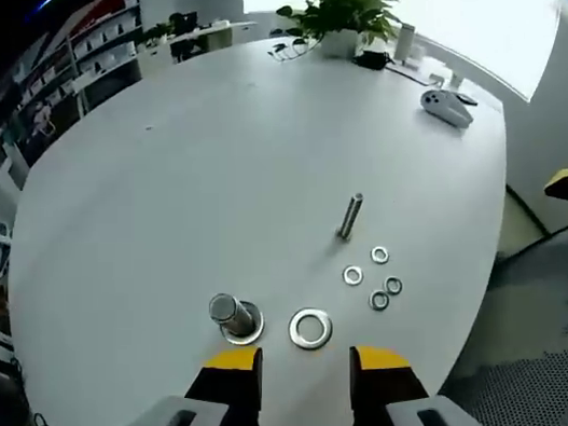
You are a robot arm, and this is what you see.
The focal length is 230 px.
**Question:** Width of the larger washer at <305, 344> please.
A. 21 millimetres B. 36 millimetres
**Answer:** B

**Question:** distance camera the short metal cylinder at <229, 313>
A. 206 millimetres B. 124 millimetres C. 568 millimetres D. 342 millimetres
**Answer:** B

